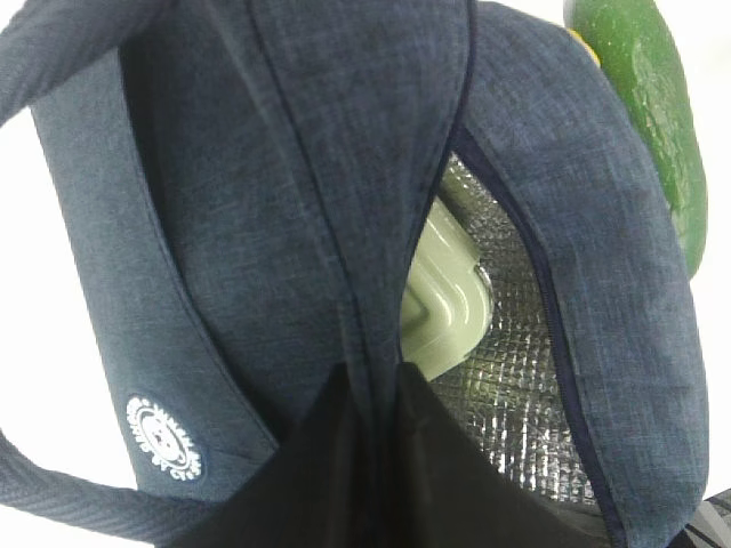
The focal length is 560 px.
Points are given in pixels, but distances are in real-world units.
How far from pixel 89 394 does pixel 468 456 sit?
293mm

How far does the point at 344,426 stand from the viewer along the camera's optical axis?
0.092 metres

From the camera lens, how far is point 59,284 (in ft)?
0.996

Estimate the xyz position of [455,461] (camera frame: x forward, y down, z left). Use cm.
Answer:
(8.0, 2.9, -1.3)

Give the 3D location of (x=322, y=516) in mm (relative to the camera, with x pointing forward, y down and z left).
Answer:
(67, 31, 5)

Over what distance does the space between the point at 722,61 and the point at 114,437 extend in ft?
1.356

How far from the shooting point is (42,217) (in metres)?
0.298

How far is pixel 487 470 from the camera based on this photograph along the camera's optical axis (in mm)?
78

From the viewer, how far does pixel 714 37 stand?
0.329 metres

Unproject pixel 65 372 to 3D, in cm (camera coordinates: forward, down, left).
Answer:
(31.2, 6.5, 16.5)

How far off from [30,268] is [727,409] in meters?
0.426

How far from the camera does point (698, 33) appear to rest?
32.8 centimetres

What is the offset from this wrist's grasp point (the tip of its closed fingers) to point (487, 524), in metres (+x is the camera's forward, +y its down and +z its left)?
(-0.056, -0.001, -0.012)

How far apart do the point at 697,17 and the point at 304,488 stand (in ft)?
1.189

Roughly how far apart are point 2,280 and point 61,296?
29 mm

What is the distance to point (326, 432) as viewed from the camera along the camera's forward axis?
0.290 feet

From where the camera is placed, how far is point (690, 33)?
32.7cm

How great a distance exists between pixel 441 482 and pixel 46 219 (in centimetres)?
28.9

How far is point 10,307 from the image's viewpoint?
0.302m
